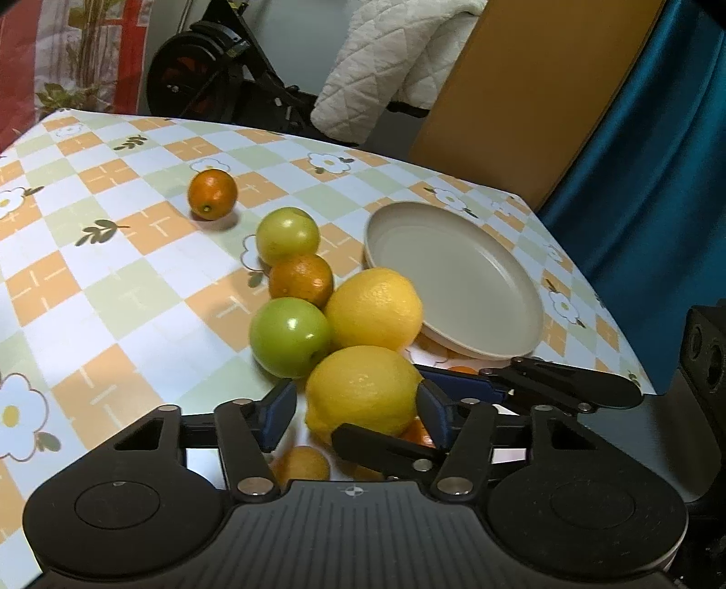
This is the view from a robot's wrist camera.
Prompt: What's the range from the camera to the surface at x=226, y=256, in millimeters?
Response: Roughly 245 mm

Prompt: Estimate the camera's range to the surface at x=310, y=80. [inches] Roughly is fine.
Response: Roughly 44 in

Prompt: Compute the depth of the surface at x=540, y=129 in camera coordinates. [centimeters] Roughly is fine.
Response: Roughly 54 cm

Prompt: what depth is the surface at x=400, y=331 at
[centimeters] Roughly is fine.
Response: Roughly 20 cm

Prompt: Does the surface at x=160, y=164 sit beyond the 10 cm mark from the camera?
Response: Yes

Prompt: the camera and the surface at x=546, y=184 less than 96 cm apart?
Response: Yes

